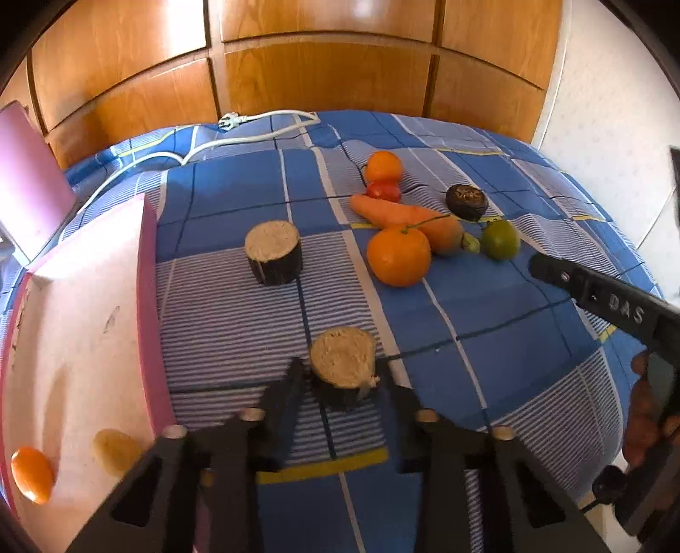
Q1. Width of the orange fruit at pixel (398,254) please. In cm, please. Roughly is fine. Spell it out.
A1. four centimetres

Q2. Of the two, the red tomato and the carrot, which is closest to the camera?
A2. the carrot

